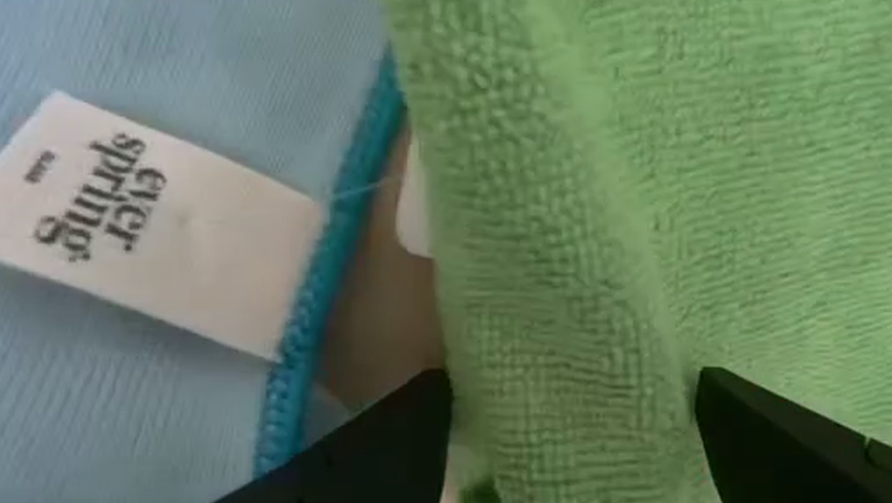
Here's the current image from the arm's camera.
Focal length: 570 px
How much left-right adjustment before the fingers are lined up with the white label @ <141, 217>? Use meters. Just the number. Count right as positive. -0.059
